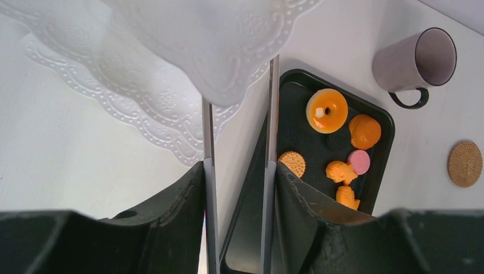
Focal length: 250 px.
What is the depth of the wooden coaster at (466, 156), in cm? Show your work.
Real size ≈ 9.7 cm
Opposite edges: (465, 141), (465, 187)
Size in pixels = 187 - 141 = 46 px
Depth = focal length × real size / size in pixels = 250 × 9.7 / 46 = 52.7 cm
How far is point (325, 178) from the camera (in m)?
0.420
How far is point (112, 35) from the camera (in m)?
0.203
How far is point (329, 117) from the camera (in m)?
0.386
